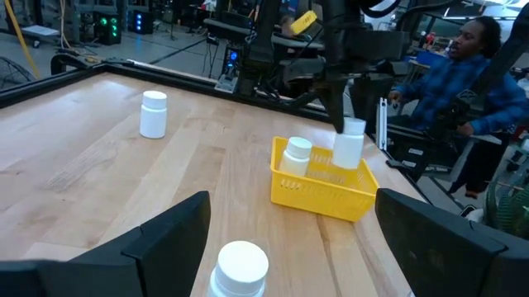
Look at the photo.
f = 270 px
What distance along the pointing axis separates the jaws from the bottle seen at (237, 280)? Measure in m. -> That'd be 0.034 meters.
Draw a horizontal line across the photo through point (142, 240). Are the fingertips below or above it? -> The fingertips appear above point (142, 240) in the photo.
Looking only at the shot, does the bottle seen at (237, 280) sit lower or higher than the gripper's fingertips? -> The bottle seen at (237, 280) is lower in the shot.
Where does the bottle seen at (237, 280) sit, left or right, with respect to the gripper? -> From what I can see, left.
